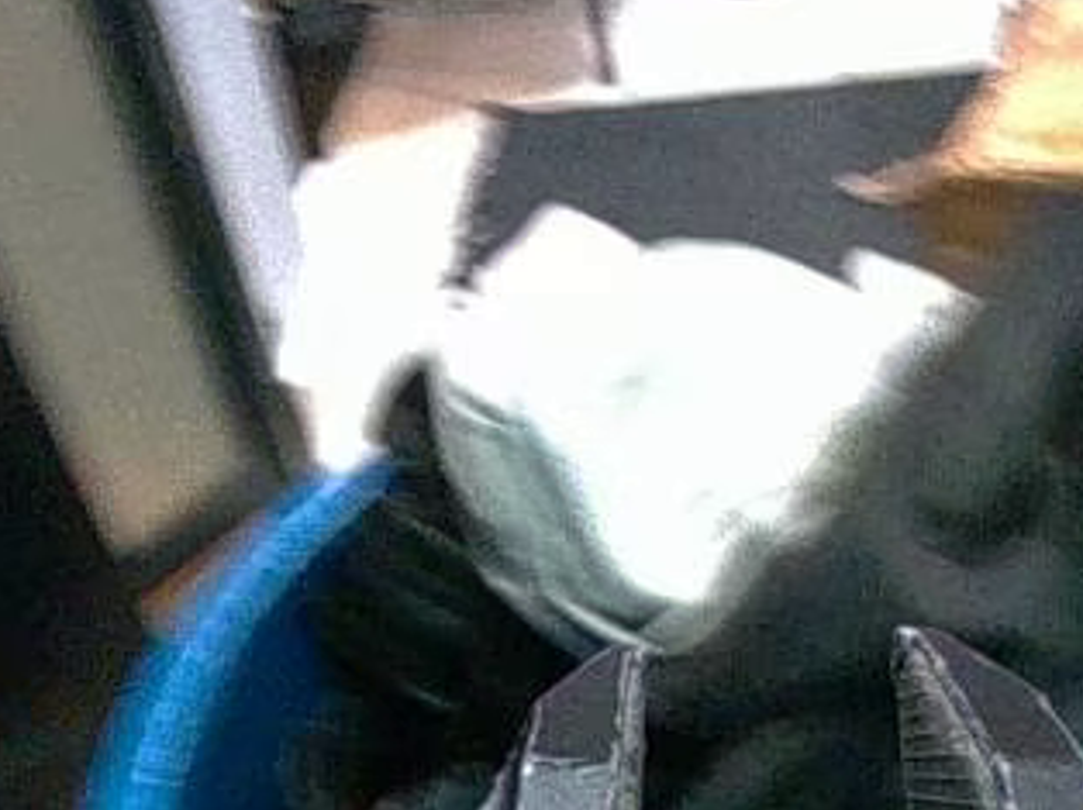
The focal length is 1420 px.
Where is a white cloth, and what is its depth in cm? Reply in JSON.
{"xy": [646, 411], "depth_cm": 29.7}
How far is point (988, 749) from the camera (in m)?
0.09
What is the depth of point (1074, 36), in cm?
120.8
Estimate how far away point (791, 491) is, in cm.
27.9
